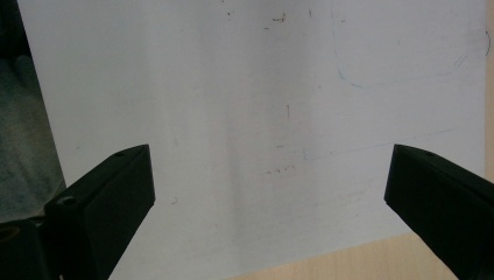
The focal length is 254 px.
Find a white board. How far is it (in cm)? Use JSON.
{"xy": [262, 87], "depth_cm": 27.3}
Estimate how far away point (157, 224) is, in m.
0.271
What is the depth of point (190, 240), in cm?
27.9
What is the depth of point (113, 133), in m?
0.253
